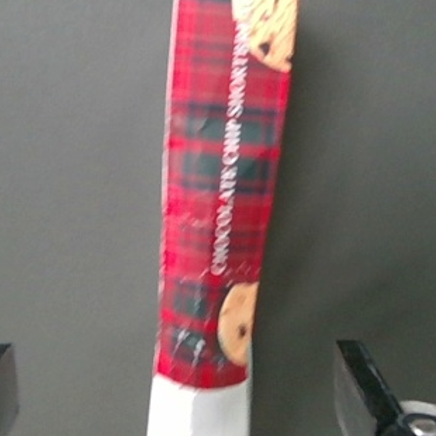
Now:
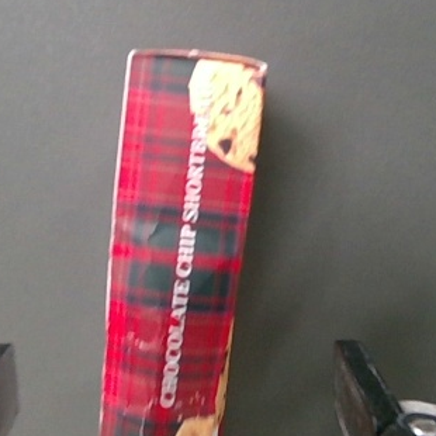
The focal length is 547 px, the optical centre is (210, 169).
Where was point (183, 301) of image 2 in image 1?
[230, 185]
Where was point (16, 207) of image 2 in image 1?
[64, 121]
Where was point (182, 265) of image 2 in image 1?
[228, 154]
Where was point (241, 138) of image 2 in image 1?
[278, 41]
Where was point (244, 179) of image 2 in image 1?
[281, 78]
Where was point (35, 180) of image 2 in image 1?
[81, 96]
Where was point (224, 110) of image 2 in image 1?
[263, 16]
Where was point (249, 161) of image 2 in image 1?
[286, 61]
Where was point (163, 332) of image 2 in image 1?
[214, 212]
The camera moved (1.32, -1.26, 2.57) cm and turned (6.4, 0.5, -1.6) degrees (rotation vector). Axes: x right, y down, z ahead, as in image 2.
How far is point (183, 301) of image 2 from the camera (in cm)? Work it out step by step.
In image 1: (230, 185)
Lens distortion: small
With the camera's turn undone = (230, 185) rotated by (-6.4, -0.5, 1.6) degrees = (224, 247)
Parallax in y = 247 - 301 = -54 px
Pixels from centre = 247 - 169 = 78 px
Depth = (focal length * move down - pixels from centre * move ahead) / parallax = (547 * (-1.26) - 78 * 2.57) / (-54) = (-689.22 - 200.46) / (-54) = -889.68 / (-54) = 16.5 cm
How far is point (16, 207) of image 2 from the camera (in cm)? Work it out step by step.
In image 1: (64, 121)
Lens distortion: small
With the camera's turn undone = (64, 121) rotated by (-6.4, -0.5, 1.6) degrees = (60, 178)
Parallax in x = 60 - 16 = 44 px
Pixels from centre = 60 - 210 = -150 px
Depth = (focal length * move right - pixels from centre * move ahead) / parallax = (547 * 1.32 - (-150) * 2.57) / 44 = (722.04 - (-385.5)) / 44 = 1107.54 / 44 = 25.2 cm
